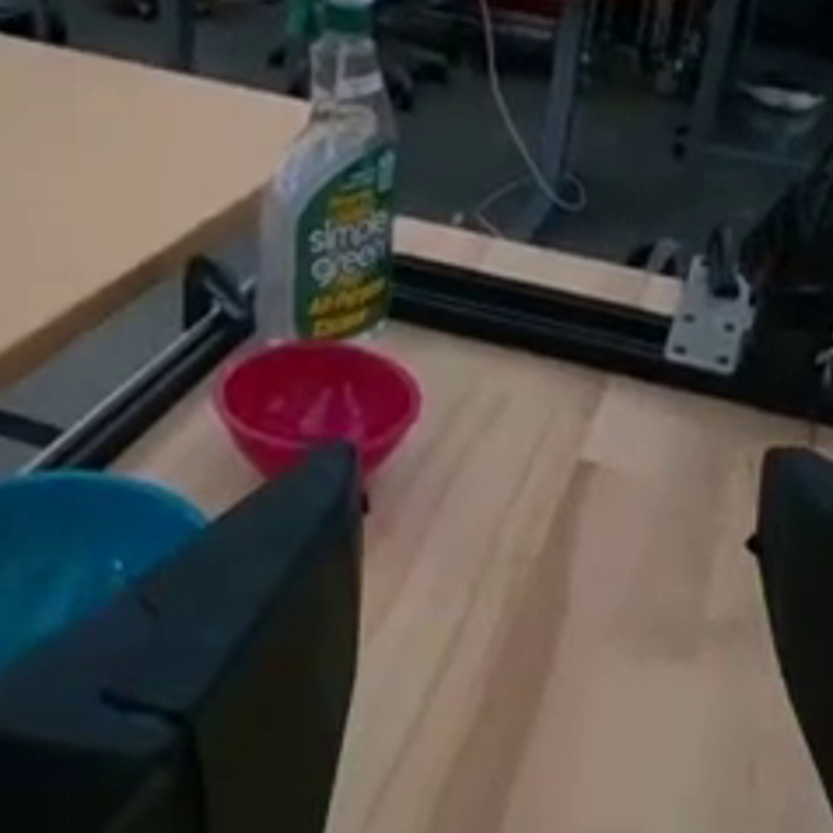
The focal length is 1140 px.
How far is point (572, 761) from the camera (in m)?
0.507
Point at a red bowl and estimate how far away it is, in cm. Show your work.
Position in the image: (309, 390)
Edge pixels: (218, 409), (418, 409)
Size in the image = 418 - 218 = 200 px
True size ≈ 11.6 cm
Depth = focal length * true size / size in the image = 1140 * 11.6 / 200 = 66.1 cm
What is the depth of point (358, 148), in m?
0.750
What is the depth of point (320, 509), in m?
0.088
